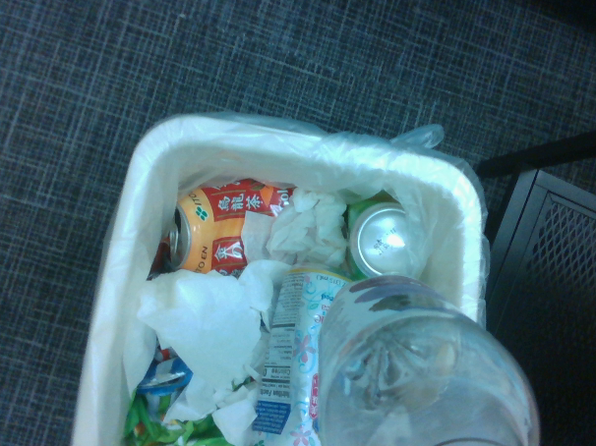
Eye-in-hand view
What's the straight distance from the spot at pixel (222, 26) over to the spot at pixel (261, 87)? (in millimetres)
Approx. 62 mm.
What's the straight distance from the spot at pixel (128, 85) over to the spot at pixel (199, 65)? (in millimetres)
Approx. 62 mm.
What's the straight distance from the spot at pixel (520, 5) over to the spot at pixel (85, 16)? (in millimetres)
Approx. 394 mm.
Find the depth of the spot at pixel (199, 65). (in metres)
Approx. 0.516 m.
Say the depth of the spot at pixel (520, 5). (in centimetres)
Approx. 56.5 cm.
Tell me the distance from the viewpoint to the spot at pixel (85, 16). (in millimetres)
Approx. 500 mm.
